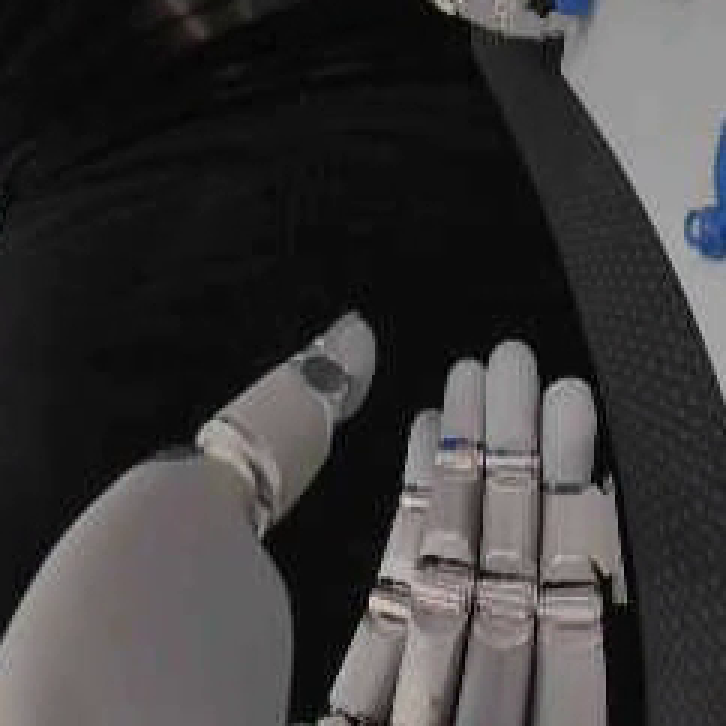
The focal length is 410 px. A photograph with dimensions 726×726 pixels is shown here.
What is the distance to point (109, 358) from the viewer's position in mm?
755

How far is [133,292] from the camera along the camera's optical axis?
0.846 metres

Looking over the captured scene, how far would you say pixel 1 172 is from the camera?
1.148 metres

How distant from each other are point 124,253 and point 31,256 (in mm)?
430

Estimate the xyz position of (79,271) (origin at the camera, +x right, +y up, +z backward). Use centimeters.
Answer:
(-73.3, 23.8, -93.5)

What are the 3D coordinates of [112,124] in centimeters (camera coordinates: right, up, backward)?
(-82.2, 72.0, -121.6)

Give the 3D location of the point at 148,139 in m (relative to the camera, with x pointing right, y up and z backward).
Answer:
(-0.696, 0.655, -1.251)

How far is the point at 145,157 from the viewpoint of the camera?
46.65 inches

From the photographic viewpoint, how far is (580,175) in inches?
13.58

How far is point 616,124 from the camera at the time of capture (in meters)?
0.270

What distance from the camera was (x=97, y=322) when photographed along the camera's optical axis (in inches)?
32.33

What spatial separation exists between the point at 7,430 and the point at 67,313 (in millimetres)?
276

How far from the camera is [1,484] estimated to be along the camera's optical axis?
62.0 cm

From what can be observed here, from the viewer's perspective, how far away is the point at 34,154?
3.860 ft

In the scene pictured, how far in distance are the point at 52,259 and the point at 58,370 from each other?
16.27 inches
